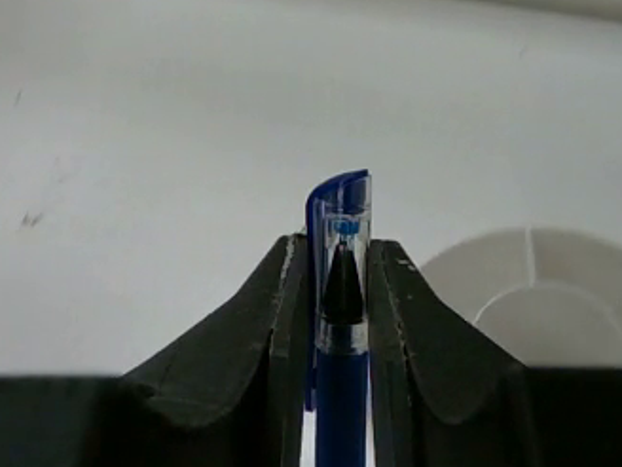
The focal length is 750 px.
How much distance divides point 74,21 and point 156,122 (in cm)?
16.6

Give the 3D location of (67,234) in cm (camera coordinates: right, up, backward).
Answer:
(-16.6, 0.0, -51.9)

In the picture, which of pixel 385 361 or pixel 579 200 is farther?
pixel 579 200

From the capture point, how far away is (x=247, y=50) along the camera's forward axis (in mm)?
588

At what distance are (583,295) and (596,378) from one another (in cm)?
27.6

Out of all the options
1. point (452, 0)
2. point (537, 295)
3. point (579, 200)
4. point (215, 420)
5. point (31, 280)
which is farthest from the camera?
point (452, 0)

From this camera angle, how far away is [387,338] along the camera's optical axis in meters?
0.096

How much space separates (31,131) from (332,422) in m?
0.500

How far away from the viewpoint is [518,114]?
1.640ft

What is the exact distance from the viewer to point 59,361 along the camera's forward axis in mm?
465

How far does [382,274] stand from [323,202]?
0.099 ft

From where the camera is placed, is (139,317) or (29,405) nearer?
(29,405)

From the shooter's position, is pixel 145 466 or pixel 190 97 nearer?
pixel 145 466

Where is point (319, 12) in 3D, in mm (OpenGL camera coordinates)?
(7, 181, -597)

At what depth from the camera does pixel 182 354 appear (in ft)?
0.296

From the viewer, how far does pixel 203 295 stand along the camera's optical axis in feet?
1.544

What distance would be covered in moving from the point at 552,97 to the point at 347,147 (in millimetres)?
145

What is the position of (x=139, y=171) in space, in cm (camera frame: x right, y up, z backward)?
(-12.3, 4.5, -53.8)

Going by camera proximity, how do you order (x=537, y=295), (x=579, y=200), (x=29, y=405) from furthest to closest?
(x=579, y=200), (x=537, y=295), (x=29, y=405)

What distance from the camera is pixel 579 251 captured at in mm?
337

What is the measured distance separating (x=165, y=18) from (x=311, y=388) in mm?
537

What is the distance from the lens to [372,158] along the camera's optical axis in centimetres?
50.4

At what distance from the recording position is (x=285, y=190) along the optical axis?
503 mm
